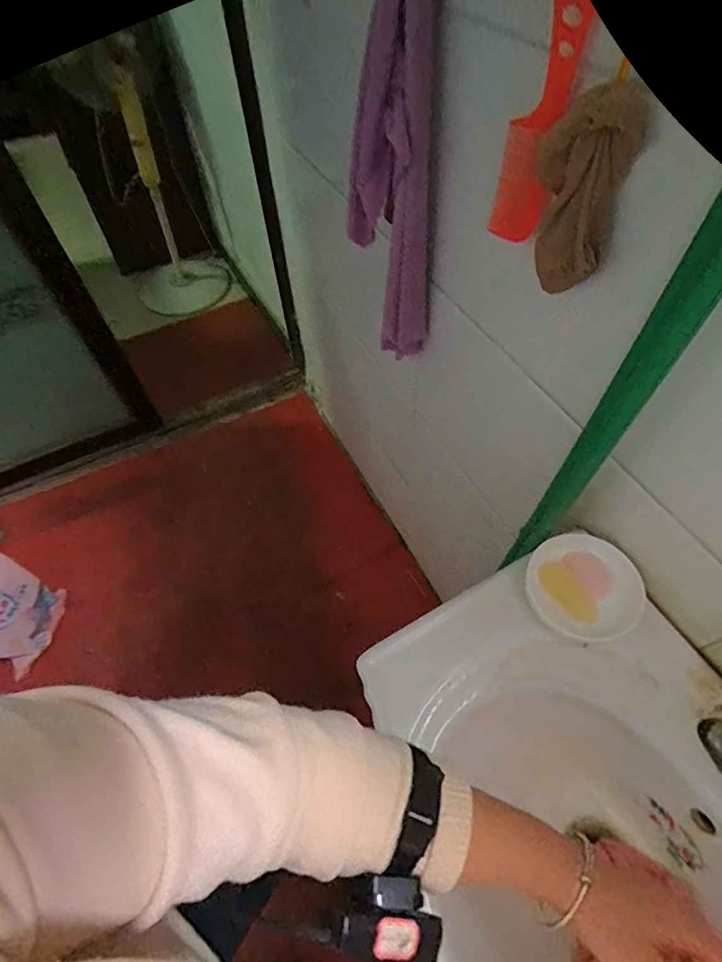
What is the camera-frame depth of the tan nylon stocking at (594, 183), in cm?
40.8
